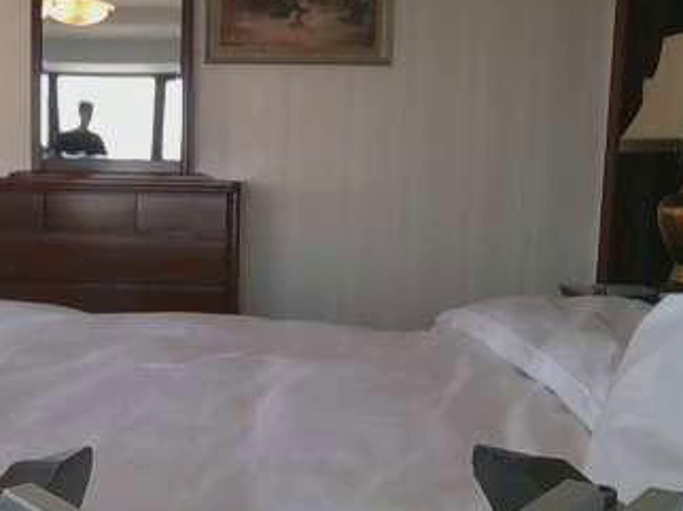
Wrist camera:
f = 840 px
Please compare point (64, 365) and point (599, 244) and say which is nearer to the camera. point (64, 365)
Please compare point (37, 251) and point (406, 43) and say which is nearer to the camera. point (37, 251)
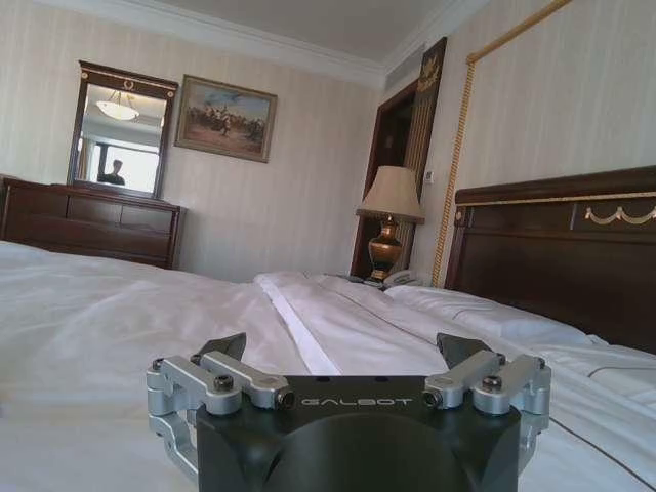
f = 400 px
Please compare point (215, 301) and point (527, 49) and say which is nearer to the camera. point (215, 301)
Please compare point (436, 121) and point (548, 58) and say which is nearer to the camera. point (548, 58)
